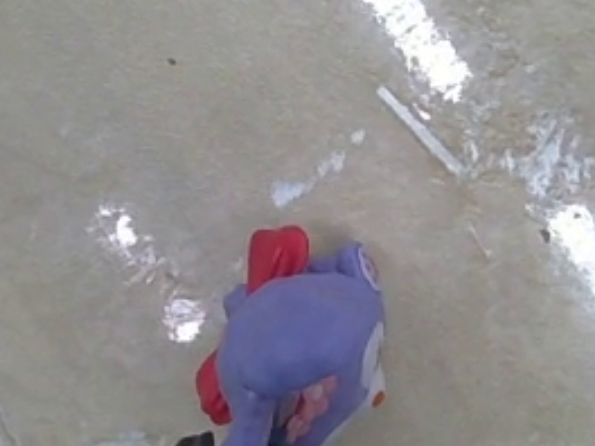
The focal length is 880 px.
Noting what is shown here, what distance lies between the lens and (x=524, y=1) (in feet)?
0.65

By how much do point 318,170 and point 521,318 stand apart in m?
0.06

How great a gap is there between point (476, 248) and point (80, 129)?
0.10 metres

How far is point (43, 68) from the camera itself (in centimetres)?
20.8

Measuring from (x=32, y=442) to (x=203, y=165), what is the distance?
0.08 m

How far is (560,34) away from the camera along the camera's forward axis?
196 millimetres

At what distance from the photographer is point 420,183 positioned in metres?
0.20

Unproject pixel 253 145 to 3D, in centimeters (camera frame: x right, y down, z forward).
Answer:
(-1.0, -1.7, 20.3)

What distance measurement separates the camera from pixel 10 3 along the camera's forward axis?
0.21 meters

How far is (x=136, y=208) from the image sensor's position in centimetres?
20.5

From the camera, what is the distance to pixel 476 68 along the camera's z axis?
198 millimetres

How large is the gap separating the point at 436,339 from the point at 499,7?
0.241 feet

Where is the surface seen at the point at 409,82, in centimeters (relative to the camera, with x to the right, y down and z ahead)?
(2.5, -3.1, 19.9)

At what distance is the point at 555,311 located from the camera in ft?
0.64

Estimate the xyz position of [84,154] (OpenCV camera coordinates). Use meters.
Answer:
(-0.049, -0.016, 0.207)

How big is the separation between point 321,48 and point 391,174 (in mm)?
32

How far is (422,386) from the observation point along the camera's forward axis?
19.7 cm
